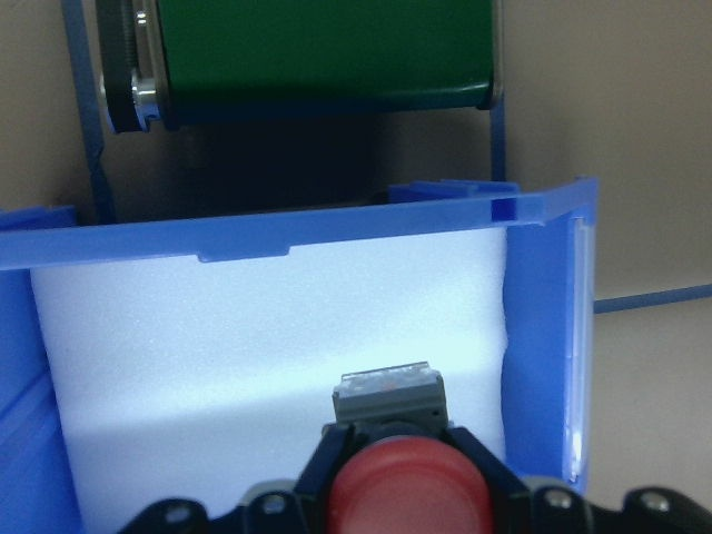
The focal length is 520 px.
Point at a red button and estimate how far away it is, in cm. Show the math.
Location: (406, 484)
Opposite edges: (333, 485), (485, 485)
Size in the image = 485 − 333 = 152 px
Real size ≈ 3.7 cm
Distance from the camera = focal length × real size ÷ size in the image = 520 × 3.7 ÷ 152 = 12.7 cm
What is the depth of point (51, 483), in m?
0.264
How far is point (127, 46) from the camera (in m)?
0.216
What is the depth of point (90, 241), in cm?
16.0
